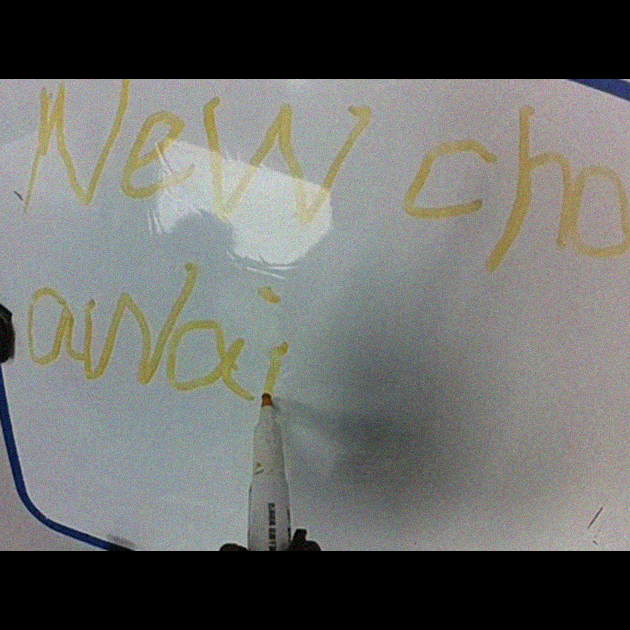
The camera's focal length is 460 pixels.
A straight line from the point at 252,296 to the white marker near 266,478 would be 5 centimeters long.
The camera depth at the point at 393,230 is 12 centimeters.
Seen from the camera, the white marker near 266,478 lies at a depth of 11 centimeters.
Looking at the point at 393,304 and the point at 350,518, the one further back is the point at 350,518.
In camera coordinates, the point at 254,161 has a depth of 12 centimeters.
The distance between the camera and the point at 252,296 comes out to 13 centimeters.
